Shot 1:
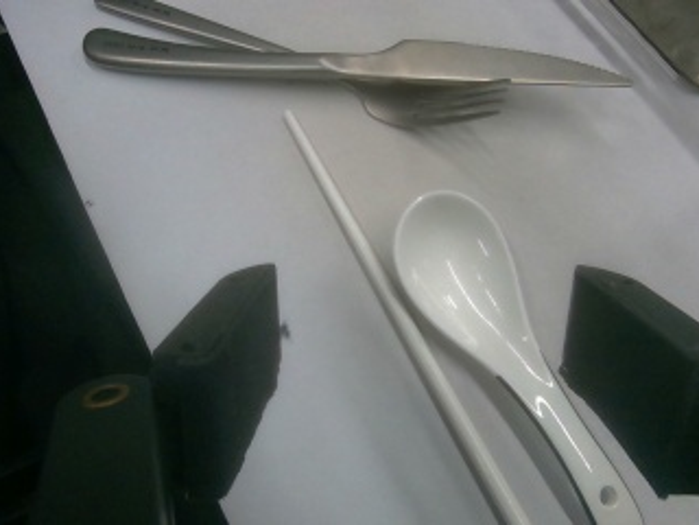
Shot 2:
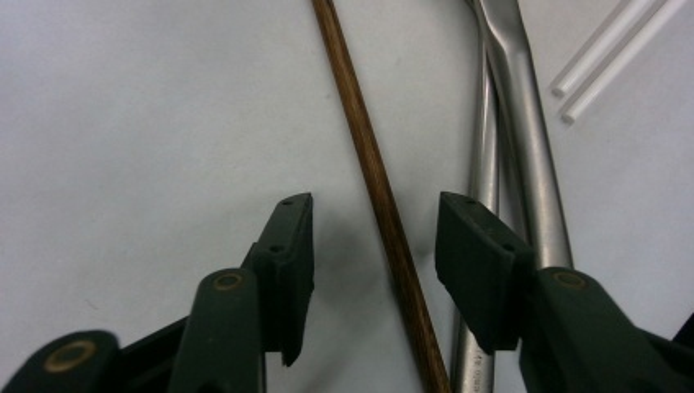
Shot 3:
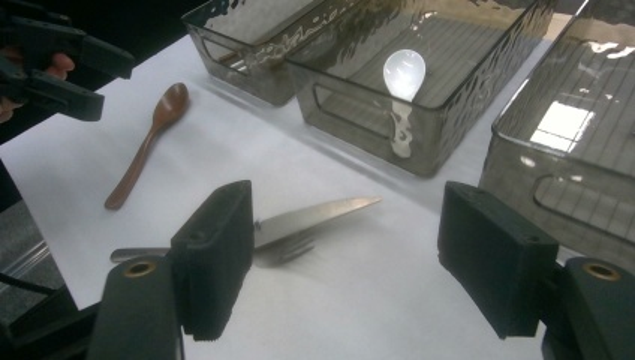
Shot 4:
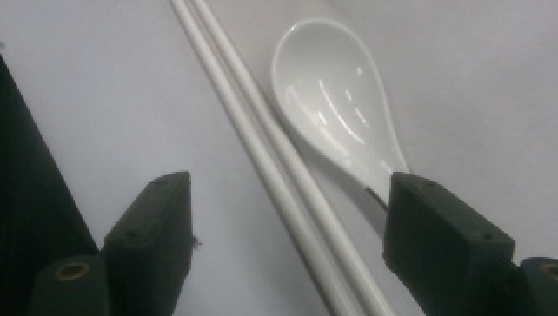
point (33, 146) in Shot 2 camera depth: 10.2cm.
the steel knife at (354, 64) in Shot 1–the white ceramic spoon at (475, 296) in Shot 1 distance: 10.9cm.
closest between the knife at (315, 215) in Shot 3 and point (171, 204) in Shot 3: The knife at (315, 215) in Shot 3.
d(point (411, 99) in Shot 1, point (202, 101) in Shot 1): 9.0cm.
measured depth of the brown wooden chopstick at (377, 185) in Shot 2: 11.1cm.
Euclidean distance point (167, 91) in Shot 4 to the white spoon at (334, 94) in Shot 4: 7.0cm.
